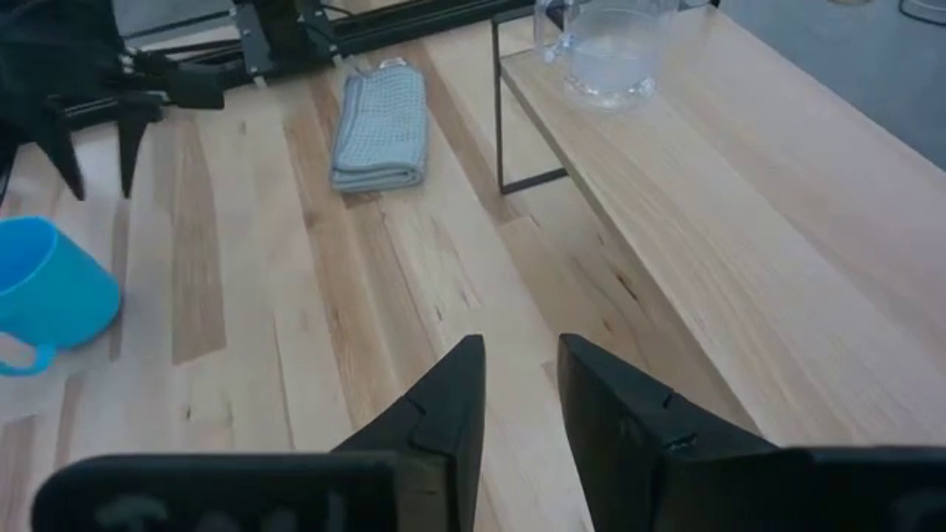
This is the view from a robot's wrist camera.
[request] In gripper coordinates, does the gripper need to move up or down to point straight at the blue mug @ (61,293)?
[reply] down
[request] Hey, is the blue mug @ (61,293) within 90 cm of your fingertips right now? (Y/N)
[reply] Y
